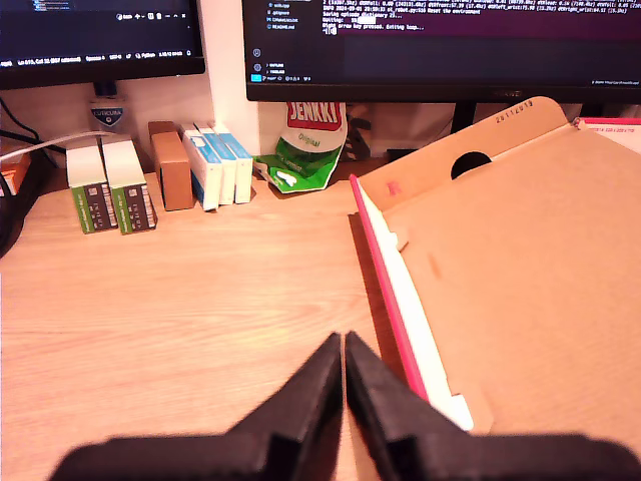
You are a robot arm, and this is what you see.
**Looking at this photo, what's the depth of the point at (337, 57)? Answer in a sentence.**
The camera depth at the point at (337, 57) is 0.428 m.

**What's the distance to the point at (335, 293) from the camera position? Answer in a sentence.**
Measured from the camera, the point at (335, 293) is 0.357 m away.

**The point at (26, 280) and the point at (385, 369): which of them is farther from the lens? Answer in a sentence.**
Of the point at (26, 280) and the point at (385, 369), the camera is farther from the point at (26, 280).

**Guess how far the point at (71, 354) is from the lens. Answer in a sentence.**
The point at (71, 354) appears at a camera distance of 0.293 m.

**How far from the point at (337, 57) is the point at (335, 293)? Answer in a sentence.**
A string stretched from the point at (335, 293) to the point at (337, 57) would measure 0.227 m.

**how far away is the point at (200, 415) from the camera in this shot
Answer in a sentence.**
The depth of the point at (200, 415) is 0.259 m.

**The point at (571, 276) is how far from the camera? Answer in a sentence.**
The photo places the point at (571, 276) at a depth of 0.288 m.

